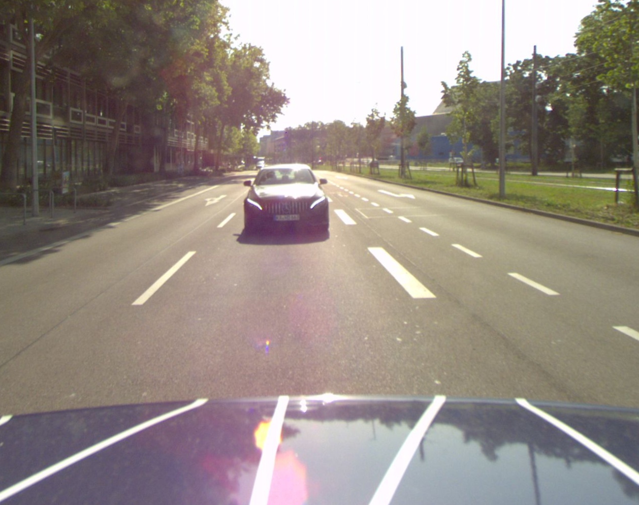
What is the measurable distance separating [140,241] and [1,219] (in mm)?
7083

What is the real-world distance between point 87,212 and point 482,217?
42.8 ft

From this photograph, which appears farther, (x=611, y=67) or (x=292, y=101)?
(x=292, y=101)

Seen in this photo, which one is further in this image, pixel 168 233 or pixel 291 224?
pixel 168 233

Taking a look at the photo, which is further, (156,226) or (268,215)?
(156,226)

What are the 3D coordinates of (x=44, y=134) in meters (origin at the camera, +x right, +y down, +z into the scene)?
(-18.02, -7.53, 27.92)

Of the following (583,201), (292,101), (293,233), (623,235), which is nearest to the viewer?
(623,235)

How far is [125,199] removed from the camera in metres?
21.3

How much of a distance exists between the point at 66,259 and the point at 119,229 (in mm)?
3733

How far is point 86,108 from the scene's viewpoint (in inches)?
1327

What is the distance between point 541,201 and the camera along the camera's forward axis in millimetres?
15186

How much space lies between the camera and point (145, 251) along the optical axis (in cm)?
880

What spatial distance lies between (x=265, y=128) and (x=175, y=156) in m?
12.5

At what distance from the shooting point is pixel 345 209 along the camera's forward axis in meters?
15.0

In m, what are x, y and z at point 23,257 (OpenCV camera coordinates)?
(-5.66, 0.11, 8.54)

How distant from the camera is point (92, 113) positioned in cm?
3959

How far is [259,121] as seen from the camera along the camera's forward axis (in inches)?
2225

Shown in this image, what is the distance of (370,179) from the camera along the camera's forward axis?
33.7 meters

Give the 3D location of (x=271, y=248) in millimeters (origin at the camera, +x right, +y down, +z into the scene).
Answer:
(-973, -112, 8973)

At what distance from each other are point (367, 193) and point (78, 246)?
44.5 feet

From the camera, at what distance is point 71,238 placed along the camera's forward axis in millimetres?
10746

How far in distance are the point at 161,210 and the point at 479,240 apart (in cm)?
1174

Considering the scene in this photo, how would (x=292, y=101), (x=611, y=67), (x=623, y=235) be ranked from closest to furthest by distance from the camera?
(x=623, y=235) → (x=611, y=67) → (x=292, y=101)
